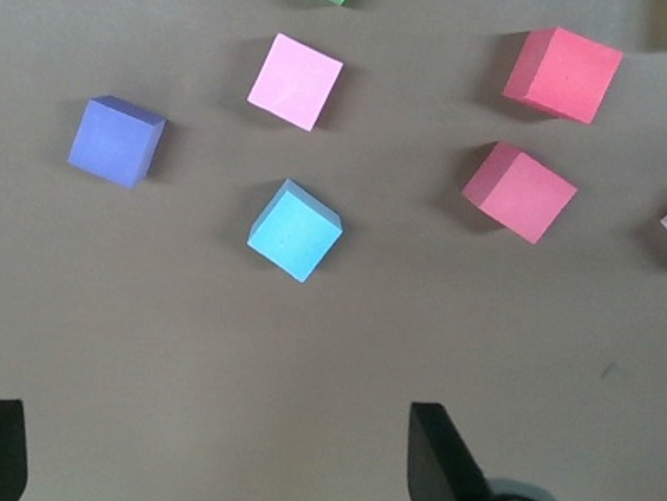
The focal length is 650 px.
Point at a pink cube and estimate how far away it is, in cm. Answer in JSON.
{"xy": [298, 76], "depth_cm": 54.0}
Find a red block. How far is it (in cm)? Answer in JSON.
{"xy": [563, 73], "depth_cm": 52.8}
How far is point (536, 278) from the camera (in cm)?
62.6
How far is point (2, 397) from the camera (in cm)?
68.2
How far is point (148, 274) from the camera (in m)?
0.645
